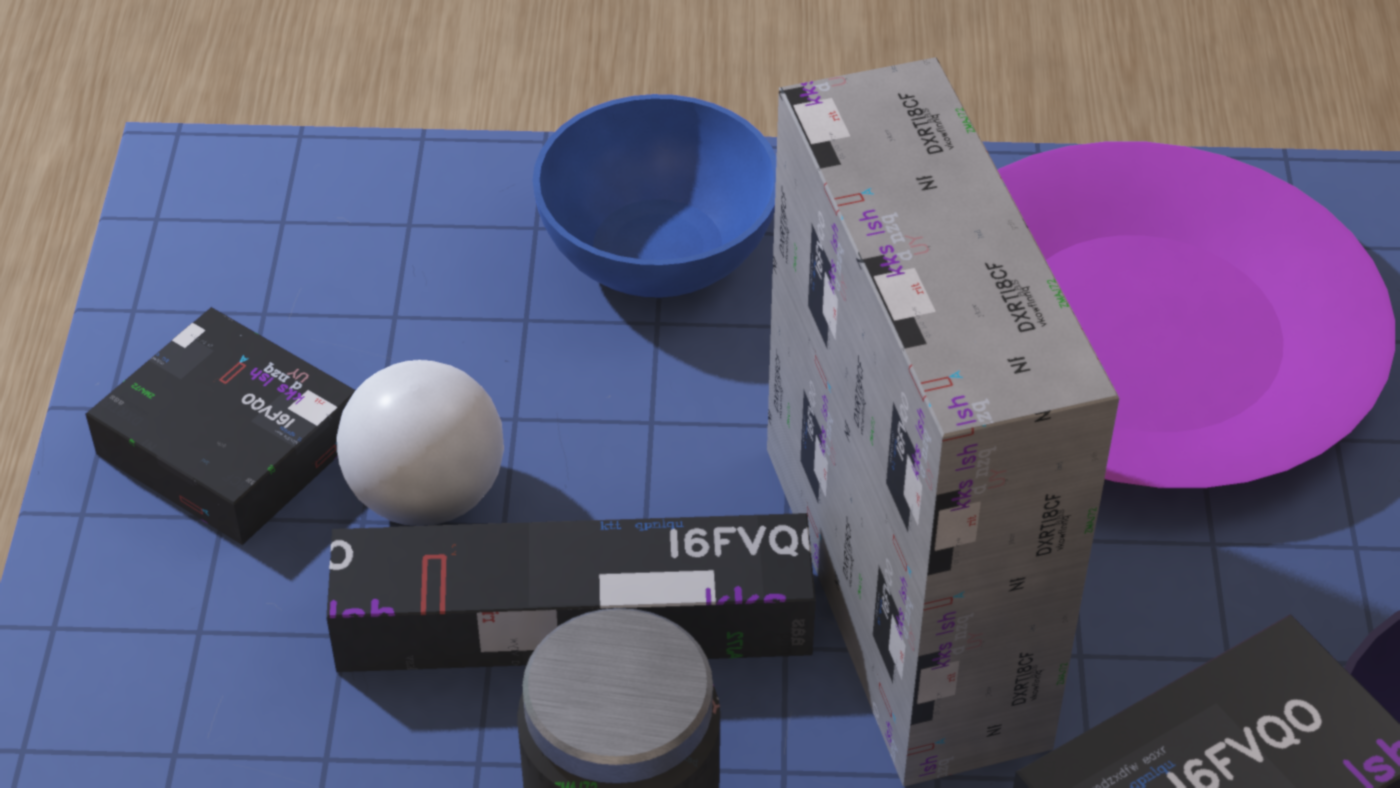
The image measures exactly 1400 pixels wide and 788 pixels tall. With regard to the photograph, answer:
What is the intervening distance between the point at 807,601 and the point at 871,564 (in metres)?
0.047

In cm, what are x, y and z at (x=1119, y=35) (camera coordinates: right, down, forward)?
(41.2, -35.2, 247.6)

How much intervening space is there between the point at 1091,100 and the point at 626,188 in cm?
134.2

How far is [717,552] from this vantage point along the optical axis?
97.3 centimetres

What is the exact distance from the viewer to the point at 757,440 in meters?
1.060

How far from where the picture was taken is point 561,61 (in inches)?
96.41

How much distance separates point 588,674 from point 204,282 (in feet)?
1.156

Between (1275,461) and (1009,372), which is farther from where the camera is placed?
(1275,461)

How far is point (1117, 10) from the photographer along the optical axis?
2501 mm

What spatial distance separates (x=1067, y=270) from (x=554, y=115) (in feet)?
4.354

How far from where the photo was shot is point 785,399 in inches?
39.43

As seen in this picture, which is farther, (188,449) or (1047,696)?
(188,449)

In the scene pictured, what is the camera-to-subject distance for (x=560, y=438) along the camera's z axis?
1.061 metres

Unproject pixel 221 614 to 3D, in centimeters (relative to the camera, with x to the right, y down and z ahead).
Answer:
(-19.0, 8.7, 99.9)

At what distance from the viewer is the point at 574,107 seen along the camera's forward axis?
7.888 ft

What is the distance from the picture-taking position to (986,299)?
0.835 m
